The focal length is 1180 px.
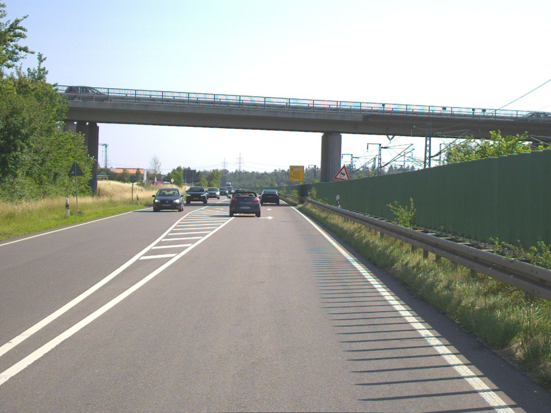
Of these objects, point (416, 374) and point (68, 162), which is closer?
point (416, 374)

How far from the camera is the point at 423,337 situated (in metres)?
12.5

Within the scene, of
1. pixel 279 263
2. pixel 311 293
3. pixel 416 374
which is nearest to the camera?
pixel 416 374

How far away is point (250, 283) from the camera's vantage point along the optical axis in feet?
63.4

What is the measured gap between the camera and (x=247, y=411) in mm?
8353

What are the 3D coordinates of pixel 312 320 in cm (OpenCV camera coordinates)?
(44, 134, 1401)

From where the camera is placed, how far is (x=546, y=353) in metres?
10.1

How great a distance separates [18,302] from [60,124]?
50.3 metres

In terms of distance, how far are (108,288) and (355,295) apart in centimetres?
381

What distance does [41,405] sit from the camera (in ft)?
27.6

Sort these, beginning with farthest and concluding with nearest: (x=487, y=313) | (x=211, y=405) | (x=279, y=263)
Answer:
(x=279, y=263), (x=487, y=313), (x=211, y=405)

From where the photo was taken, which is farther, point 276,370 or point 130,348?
point 130,348

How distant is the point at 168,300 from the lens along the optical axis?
16.2 m

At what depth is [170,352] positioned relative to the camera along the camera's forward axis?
1114 centimetres

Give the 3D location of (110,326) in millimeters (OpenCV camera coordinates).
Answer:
(-1829, 1322, 13089)

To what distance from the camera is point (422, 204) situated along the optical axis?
25.9 m

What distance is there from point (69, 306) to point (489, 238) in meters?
6.03

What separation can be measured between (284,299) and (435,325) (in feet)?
11.2

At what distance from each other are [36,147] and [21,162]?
48.4 inches

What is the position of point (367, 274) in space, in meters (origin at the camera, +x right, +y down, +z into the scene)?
(1.67, 1.22, 21.38)

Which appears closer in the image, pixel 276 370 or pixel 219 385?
pixel 219 385

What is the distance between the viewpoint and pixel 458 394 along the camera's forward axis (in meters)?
8.97

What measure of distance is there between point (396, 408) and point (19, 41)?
40059mm
